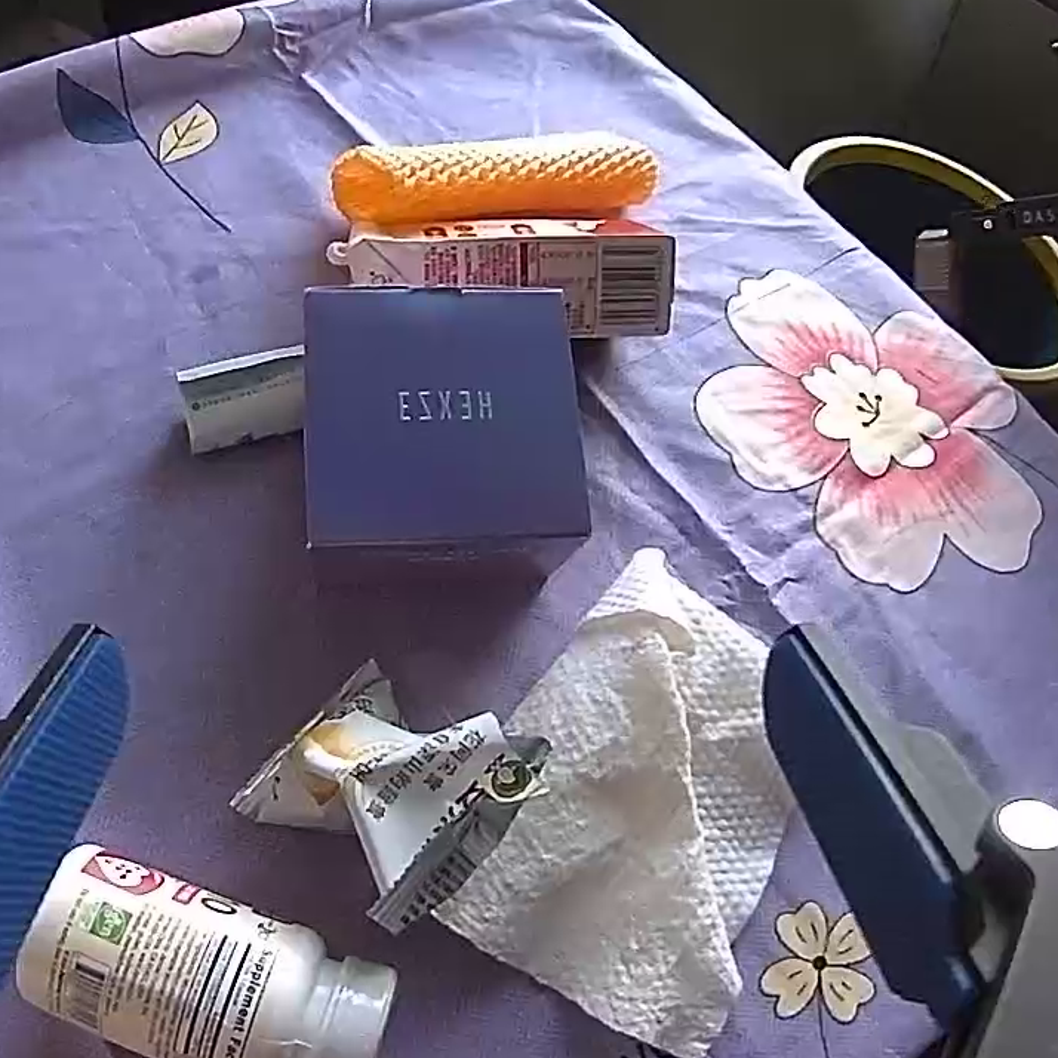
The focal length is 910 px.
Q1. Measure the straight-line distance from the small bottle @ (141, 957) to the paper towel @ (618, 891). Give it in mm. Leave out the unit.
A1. 123

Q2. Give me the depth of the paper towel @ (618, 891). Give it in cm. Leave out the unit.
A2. 21.4

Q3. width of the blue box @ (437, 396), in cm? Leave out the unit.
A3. 7.5

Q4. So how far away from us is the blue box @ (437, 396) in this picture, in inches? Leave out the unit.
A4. 9.9

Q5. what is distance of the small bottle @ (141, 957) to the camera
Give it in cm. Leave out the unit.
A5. 16.4

